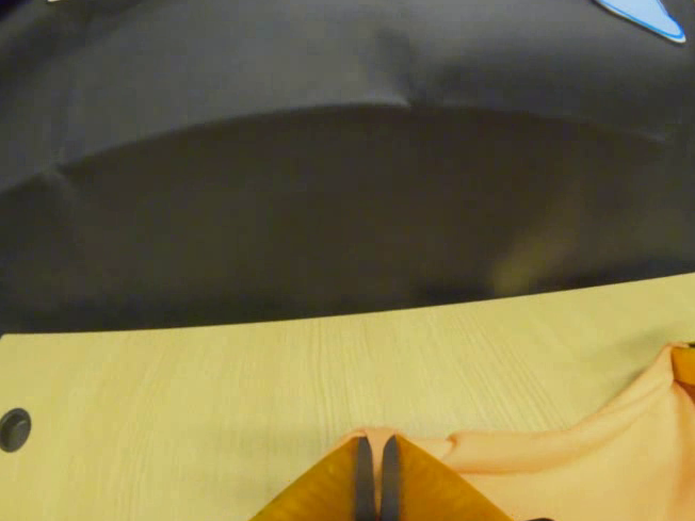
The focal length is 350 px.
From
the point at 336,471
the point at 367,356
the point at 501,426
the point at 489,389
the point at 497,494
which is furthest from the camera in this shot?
the point at 367,356

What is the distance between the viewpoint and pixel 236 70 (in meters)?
0.20

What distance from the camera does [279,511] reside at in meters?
0.07

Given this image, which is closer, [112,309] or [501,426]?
[501,426]

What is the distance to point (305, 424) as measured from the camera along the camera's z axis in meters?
0.18

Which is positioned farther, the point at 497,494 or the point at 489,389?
the point at 489,389

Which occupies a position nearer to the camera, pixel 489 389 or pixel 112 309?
pixel 489 389

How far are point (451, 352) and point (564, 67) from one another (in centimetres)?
29.9

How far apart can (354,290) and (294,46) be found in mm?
228

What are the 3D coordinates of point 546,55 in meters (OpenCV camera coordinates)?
(0.162, -0.208, 0.204)

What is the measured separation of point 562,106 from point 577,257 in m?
0.17

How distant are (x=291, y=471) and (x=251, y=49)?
30.8 cm

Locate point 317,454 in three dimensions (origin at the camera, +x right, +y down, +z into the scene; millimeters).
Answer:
(-20, 123, 163)

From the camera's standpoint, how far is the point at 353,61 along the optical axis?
0.668ft

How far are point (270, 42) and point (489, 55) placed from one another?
163mm

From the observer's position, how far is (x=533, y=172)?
0.841 feet

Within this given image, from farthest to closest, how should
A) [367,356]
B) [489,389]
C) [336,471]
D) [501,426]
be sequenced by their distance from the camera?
[367,356], [489,389], [501,426], [336,471]

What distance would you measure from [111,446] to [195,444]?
69 millimetres

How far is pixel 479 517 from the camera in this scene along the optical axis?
0.208 ft

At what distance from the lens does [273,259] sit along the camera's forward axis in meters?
0.27

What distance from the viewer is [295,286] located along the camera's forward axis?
0.924 feet

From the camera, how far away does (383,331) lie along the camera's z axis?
26.5 cm

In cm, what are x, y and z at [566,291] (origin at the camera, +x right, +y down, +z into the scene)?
(23.5, 3.3, 31.0)
